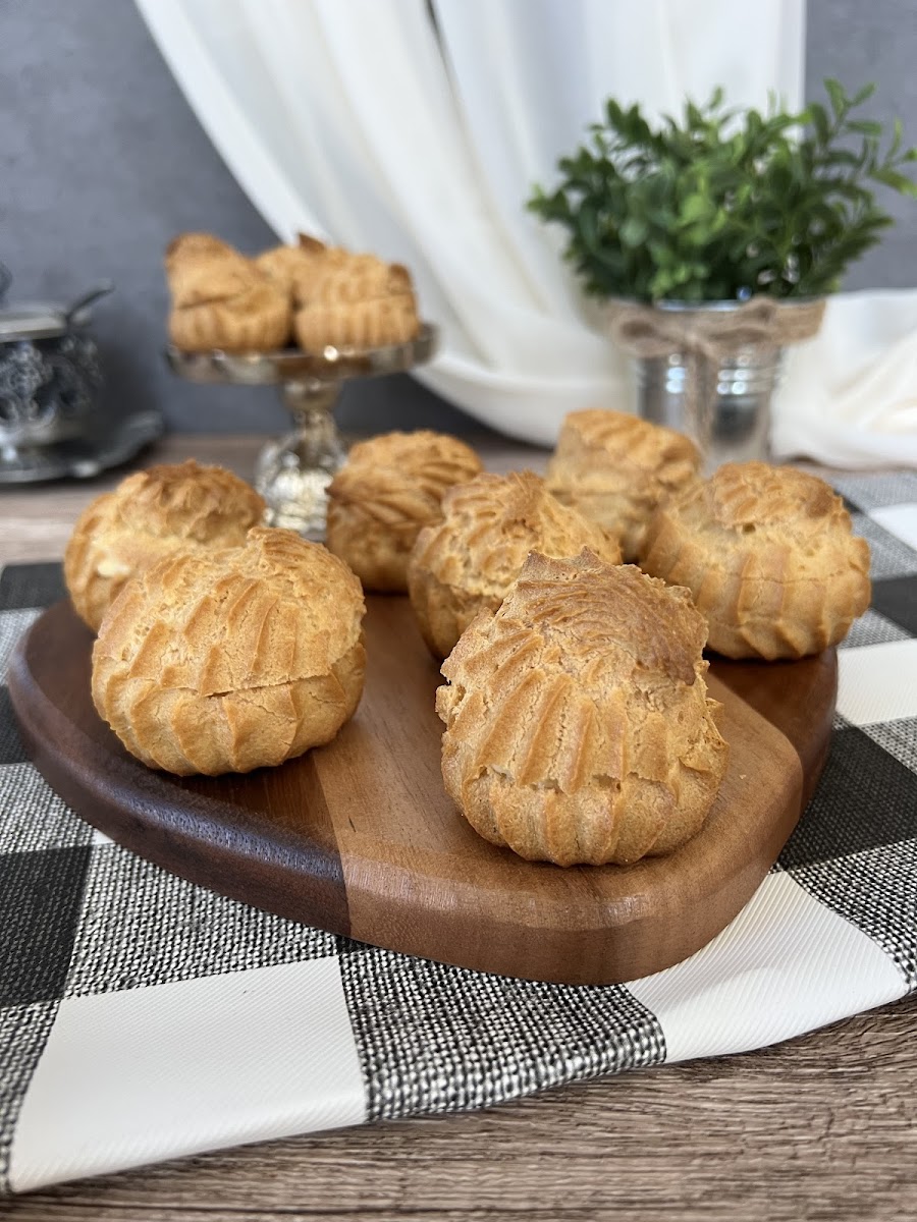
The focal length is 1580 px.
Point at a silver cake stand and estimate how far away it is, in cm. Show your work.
Position in the image: (308, 408)
Endpoints: (267, 520), (426, 323)
Size in pixels = √((426 - 267)² + (520 - 323)²) = 253 px
Real size ≈ 10.4 cm
Depth = focal length × real size / size in pixels = 1580 × 10.4 / 253 = 64.9 cm
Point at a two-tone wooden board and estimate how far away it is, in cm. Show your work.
Position in the image: (414, 835)
Endpoints: (41, 768), (780, 847)
Size in pixels = √((780 - 41)² + (847 - 768)²) = 743 px
Real size ≈ 18.7 cm
Depth = focal length × real size / size in pixels = 1580 × 18.7 / 743 = 39.8 cm
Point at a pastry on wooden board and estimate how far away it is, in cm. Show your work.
Position in the image: (583, 716)
Endpoints: (579, 555), (588, 863)
Size in pixels = √((588 - 579)² + (863 - 555)²) = 308 px
Real size ≈ 7.4 cm
Depth = focal length × real size / size in pixels = 1580 × 7.4 / 308 = 38.0 cm
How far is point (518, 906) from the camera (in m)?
0.37
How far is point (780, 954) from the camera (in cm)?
38.0
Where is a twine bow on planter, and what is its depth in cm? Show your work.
Position in the image: (710, 360)
Endpoints: (637, 368), (815, 334)
Size in pixels = √((815 - 637)² + (368 - 334)²) = 181 px
Real size ≈ 7.6 cm
Depth = focal length × real size / size in pixels = 1580 × 7.6 / 181 = 66.3 cm
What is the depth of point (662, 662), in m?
0.38
